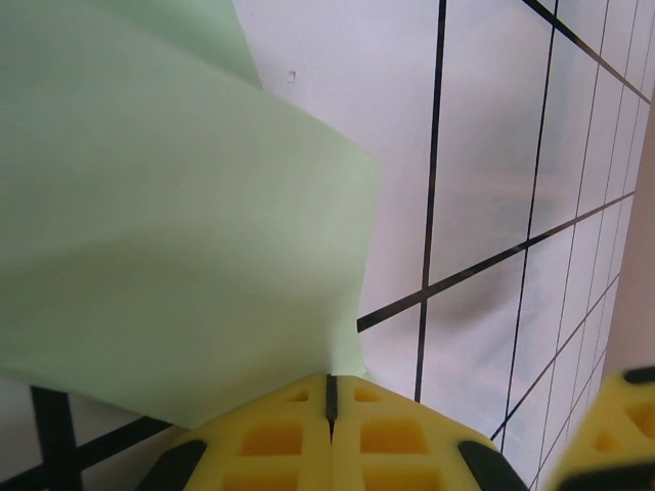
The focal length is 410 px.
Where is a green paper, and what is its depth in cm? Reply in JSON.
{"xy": [187, 219], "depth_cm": 6.4}
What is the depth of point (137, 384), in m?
0.061
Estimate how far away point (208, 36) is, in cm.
6.2
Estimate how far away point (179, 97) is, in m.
0.060
